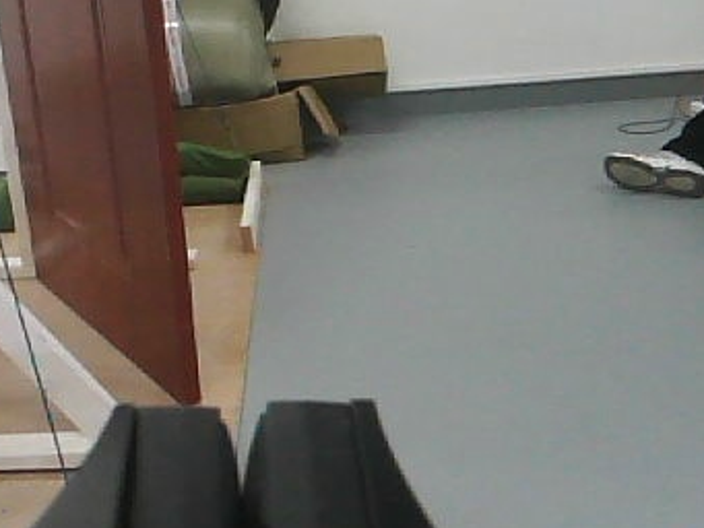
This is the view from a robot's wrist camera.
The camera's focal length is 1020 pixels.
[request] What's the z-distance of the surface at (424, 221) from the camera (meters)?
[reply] 2.937 meters
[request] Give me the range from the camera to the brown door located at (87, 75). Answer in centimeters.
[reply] 196.2 centimeters
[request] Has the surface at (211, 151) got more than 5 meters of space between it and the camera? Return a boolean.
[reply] False
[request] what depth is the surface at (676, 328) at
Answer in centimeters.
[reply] 224.2 centimeters
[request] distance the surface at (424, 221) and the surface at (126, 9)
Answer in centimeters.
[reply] 138.2 centimeters
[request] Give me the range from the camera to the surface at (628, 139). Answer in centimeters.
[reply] 361.5 centimeters
